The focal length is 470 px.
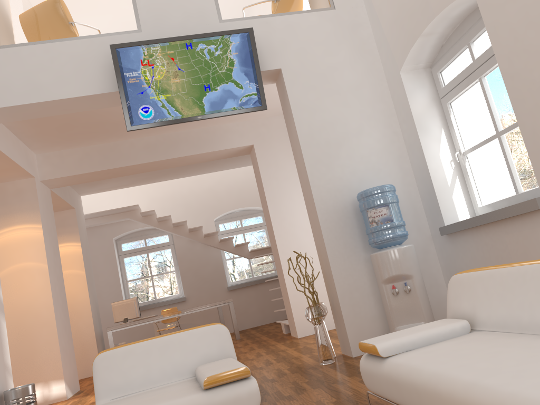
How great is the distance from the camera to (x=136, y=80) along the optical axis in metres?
4.46

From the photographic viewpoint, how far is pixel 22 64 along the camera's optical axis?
4.50 metres

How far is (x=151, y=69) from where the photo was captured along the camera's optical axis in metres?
4.48

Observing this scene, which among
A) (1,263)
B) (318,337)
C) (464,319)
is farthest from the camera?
(1,263)

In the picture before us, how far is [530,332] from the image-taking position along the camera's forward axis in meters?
2.05

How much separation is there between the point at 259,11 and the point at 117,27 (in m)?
1.49

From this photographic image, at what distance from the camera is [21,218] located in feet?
20.8

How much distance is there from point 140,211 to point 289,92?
20.1 ft

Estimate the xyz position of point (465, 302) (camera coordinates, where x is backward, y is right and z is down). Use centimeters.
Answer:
(-256, 107, 55)

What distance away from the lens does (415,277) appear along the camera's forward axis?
4191 mm

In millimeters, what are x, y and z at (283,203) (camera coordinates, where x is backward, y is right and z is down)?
(-7157, 214, 20)

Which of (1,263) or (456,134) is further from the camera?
(1,263)

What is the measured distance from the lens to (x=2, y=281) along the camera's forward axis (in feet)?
20.2

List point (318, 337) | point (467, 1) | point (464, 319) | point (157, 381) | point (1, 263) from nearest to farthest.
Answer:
1. point (464, 319)
2. point (157, 381)
3. point (467, 1)
4. point (318, 337)
5. point (1, 263)

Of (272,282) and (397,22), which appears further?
(272,282)

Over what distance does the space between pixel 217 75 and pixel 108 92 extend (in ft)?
3.51

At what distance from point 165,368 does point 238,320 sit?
7.67 m

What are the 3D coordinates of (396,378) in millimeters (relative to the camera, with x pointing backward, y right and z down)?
(-2125, 574, 799)

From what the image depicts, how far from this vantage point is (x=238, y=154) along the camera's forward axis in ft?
25.1

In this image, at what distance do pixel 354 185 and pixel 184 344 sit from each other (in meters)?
2.44

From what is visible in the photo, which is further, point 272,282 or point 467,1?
point 272,282

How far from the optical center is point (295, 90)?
16.0 ft

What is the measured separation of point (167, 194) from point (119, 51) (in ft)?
21.8
